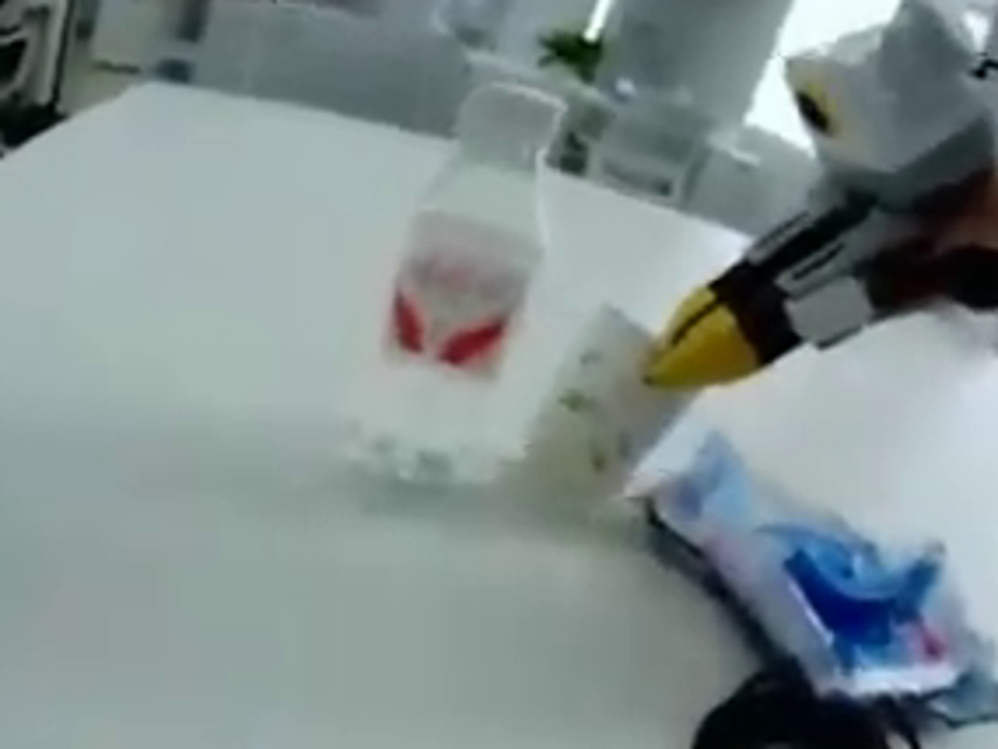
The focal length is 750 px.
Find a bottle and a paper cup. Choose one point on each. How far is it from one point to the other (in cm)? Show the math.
Bottle: pixel (470, 257), depth ~ 27.7 cm
Paper cup: pixel (604, 421), depth ~ 33.3 cm
Difference in the image plane ~ 8.2 cm
Depth difference = 33.3 - 27.7 = 5.6 cm
Straight-line distance = sqrt(difference in the image plane**2 + depth difference**2) = sqrt(8.2**2 + 5.6**2) = 9.9 cm
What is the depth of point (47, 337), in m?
0.33
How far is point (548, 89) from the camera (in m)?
2.95
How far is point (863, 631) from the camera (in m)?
0.31
